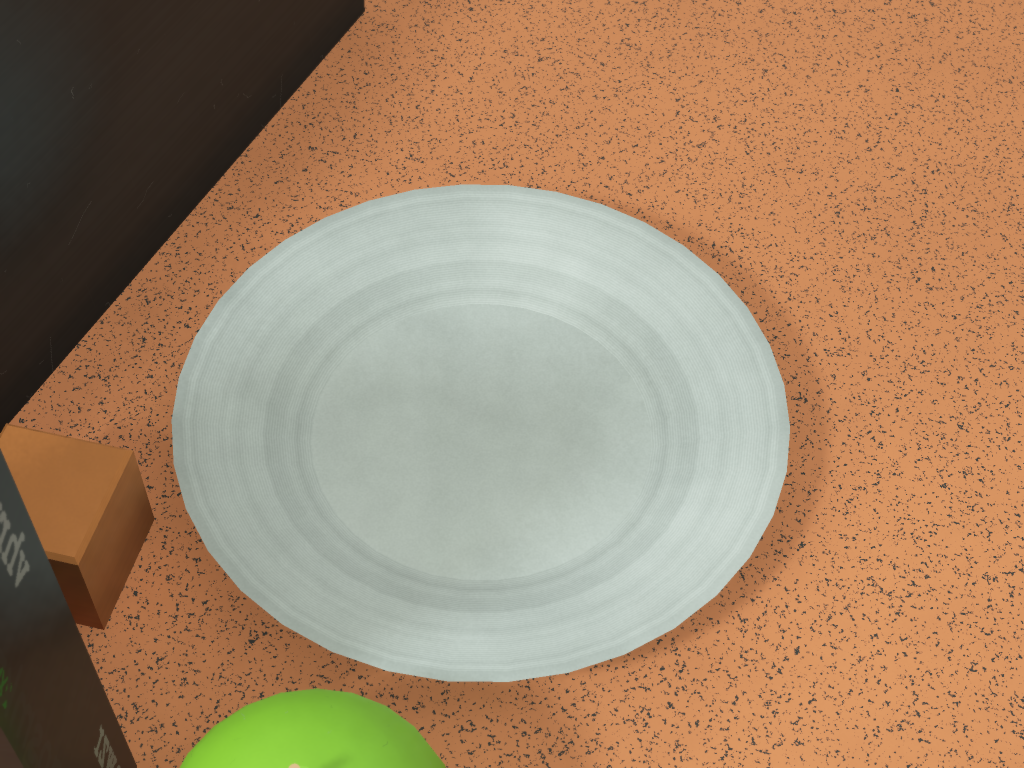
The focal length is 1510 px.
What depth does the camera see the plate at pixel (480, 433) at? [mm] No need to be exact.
465 millimetres from the camera.
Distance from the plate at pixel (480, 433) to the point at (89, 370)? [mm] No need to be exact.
Estimated: 128 millimetres.
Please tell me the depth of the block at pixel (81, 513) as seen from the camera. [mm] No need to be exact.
It's about 404 millimetres away.
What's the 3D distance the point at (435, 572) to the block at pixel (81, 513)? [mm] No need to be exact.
Around 100 millimetres.
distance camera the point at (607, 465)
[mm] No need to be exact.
Approximately 458 millimetres.
